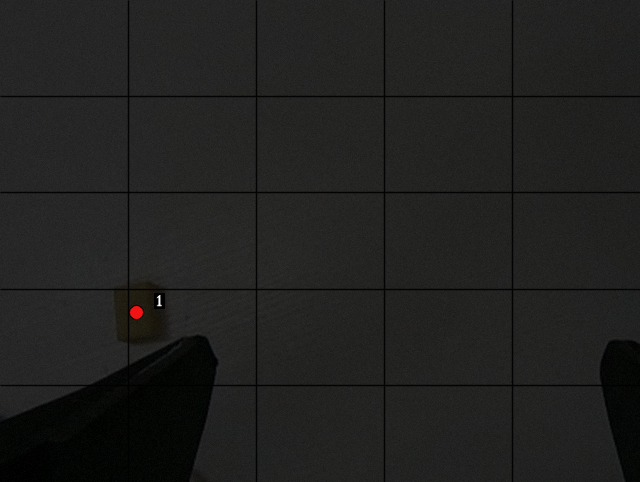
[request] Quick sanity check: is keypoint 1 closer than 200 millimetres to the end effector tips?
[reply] No
